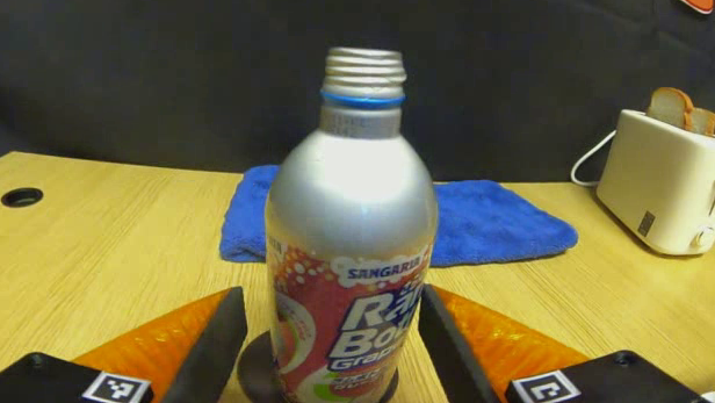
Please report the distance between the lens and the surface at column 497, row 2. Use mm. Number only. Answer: 369
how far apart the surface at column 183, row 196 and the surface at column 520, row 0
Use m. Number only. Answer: 0.492
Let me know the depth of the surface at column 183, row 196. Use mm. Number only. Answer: 386
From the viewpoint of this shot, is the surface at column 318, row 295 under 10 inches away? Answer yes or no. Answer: yes
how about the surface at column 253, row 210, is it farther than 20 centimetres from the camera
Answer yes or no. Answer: yes
